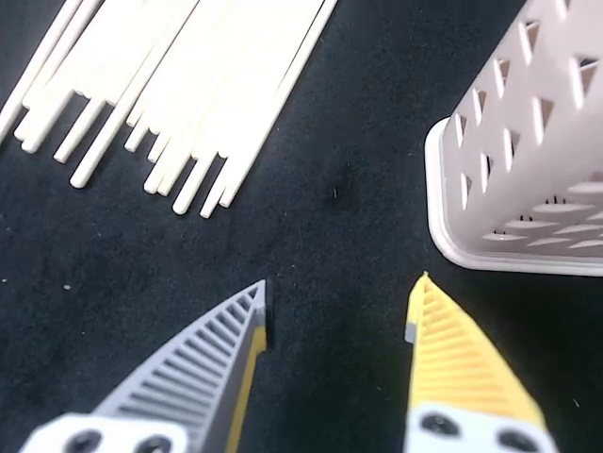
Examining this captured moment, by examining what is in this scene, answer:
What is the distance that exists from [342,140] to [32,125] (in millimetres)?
137

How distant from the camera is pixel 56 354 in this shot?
0.523ft

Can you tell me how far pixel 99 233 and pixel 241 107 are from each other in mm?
82

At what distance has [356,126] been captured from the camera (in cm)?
19.8

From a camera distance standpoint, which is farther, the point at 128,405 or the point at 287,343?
the point at 287,343

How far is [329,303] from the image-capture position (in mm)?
172

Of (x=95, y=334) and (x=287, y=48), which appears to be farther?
(x=287, y=48)

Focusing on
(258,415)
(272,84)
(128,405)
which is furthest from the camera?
(272,84)

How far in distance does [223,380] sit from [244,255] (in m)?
0.086

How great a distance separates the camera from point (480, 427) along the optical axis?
0.071 meters

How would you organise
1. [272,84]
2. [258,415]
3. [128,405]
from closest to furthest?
[128,405]
[258,415]
[272,84]

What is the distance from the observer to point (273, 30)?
0.692ft

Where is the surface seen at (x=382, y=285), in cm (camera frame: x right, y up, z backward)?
(3.8, -2.7, -17.5)

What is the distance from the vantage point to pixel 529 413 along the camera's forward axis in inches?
2.99

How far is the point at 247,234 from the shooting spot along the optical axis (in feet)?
0.585

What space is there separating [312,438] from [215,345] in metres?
0.076

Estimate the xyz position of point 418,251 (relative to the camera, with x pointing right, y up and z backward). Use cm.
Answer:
(5.4, -1.3, -18.1)

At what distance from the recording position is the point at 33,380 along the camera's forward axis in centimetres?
15.6

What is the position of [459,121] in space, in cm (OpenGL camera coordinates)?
(6.7, 4.0, -17.1)

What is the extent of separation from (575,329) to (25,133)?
0.803ft

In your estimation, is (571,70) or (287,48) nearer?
(571,70)

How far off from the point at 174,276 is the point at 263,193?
0.165 ft

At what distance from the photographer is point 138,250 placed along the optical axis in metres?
0.174
